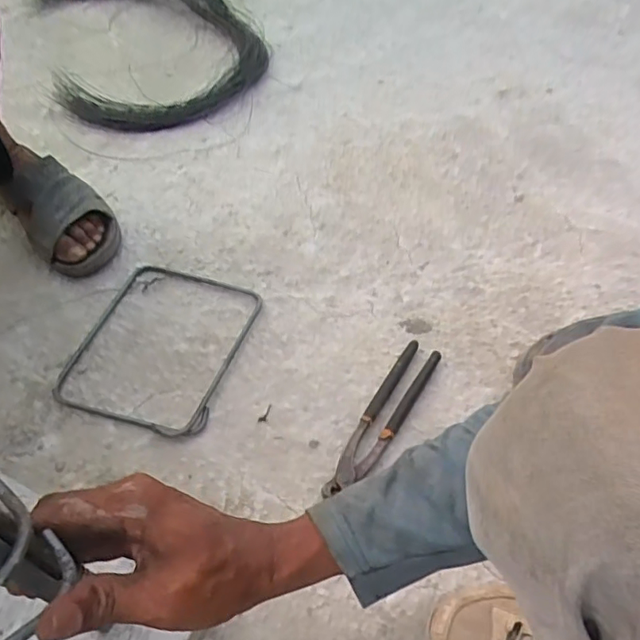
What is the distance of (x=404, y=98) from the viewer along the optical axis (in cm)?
100.1

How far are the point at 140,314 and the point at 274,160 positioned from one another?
13.72 inches

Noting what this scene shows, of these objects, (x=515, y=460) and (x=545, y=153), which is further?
(x=545, y=153)

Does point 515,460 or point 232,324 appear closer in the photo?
point 515,460

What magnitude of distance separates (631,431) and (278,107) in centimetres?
92.8

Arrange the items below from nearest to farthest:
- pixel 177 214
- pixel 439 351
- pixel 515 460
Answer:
pixel 515 460 → pixel 439 351 → pixel 177 214

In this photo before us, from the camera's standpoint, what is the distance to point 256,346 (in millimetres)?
690

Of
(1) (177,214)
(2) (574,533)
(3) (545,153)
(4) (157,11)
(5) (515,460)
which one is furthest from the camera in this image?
(4) (157,11)

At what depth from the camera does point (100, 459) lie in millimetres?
586

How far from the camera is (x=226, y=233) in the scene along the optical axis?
2.654ft

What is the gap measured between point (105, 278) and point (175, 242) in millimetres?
105

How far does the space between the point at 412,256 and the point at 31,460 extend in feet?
1.725

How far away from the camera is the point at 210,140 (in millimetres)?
938

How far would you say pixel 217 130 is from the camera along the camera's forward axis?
94.6 cm

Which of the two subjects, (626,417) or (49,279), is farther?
(49,279)

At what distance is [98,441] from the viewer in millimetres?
598

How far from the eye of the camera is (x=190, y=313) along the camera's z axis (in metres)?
0.714

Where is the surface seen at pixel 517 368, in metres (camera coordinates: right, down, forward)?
(0.235, 0.058, 0.672)

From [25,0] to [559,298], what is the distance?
111.5cm

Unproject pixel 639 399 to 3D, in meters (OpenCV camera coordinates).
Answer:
(0.093, 0.023, 0.163)

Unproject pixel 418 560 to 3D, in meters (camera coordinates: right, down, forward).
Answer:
(0.060, 0.148, 0.338)

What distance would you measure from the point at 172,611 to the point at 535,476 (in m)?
0.198

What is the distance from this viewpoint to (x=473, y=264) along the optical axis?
786mm
